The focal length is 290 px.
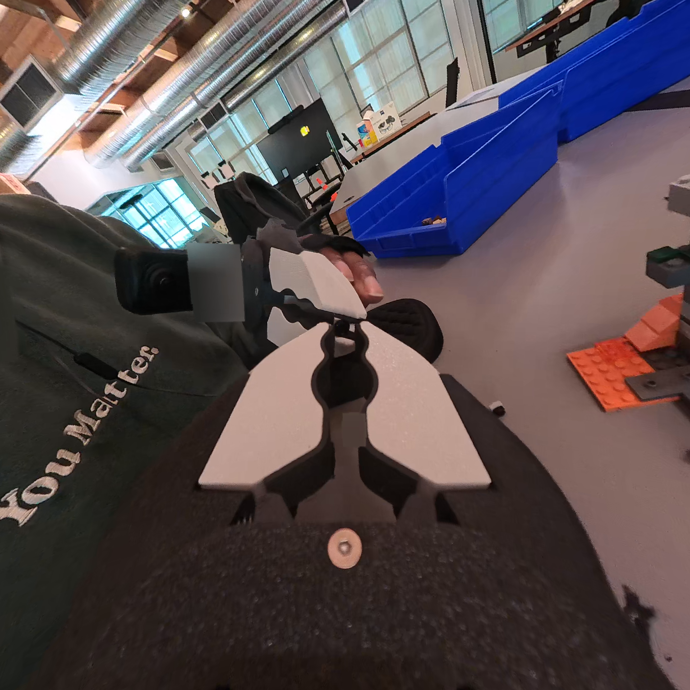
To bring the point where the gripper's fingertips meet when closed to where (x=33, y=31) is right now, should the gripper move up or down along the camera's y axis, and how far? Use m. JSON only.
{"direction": "up", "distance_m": 3.106}

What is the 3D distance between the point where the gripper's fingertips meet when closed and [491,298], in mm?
215

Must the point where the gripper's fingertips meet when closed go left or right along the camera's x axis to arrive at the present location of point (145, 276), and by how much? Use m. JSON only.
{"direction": "left", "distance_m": 0.129}

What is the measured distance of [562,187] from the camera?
1.299ft

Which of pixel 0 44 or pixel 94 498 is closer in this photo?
pixel 94 498

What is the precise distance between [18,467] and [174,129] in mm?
6676

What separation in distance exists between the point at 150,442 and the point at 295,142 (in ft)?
17.910

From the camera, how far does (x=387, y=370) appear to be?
0.317ft

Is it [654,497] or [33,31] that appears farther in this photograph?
[33,31]

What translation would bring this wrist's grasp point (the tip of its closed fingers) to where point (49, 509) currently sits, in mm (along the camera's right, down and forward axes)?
(-167, 102, 19)

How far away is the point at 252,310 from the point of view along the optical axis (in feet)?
0.728

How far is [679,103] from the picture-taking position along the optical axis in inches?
15.99

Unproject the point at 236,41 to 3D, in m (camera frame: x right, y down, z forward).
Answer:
(-1.516, -4.252, 4.051)

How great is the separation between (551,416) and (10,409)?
1.101ft

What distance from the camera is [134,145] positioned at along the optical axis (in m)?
4.748

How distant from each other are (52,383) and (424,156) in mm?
641

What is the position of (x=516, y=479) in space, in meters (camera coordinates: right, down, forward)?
(0.038, 0.030, 0.064)

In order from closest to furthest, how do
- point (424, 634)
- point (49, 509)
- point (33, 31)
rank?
1. point (424, 634)
2. point (49, 509)
3. point (33, 31)

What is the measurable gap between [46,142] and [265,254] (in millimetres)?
5009

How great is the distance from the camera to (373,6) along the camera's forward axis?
4.994 m

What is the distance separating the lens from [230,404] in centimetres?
8.3

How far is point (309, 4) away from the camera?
4111 mm

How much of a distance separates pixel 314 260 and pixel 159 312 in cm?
12.3

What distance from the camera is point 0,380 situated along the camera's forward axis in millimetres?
185

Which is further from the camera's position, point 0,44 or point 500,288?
point 0,44

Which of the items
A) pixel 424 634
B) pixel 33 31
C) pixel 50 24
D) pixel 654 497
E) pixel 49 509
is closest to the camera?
pixel 424 634

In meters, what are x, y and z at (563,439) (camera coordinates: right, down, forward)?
(0.126, 0.054, 0.167)
